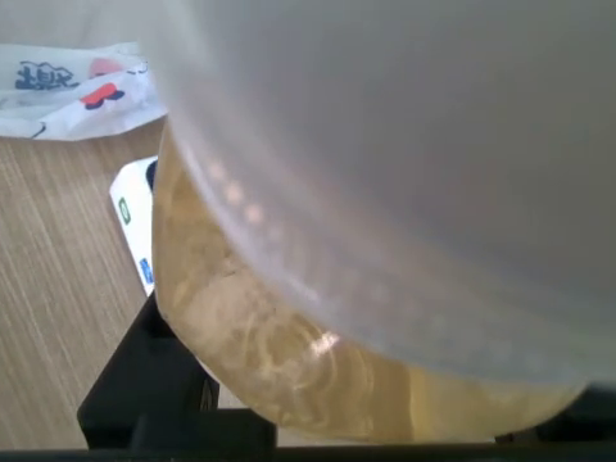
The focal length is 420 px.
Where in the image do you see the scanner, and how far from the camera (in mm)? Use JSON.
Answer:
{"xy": [132, 211], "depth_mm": 275}

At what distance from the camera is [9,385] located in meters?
0.253

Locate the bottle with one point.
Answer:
(404, 257)

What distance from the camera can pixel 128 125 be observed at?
0.284m

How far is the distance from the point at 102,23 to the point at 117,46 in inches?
0.88

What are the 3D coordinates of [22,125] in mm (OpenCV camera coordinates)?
(-168, -63, 243)

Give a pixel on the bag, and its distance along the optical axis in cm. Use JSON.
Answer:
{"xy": [18, 71], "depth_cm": 29.1}

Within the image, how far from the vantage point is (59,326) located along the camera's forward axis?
27.3 cm

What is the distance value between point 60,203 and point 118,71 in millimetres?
114

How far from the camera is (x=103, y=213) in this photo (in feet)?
0.994

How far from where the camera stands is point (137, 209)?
26.9 cm

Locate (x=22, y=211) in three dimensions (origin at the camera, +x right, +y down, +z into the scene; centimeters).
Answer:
(-19.2, -1.3, 27.8)

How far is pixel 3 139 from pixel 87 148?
52mm

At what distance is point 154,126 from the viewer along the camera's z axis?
33.1 cm

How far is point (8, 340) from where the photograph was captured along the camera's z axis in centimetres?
25.8

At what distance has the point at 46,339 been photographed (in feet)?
0.880

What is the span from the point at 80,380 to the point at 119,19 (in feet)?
0.921
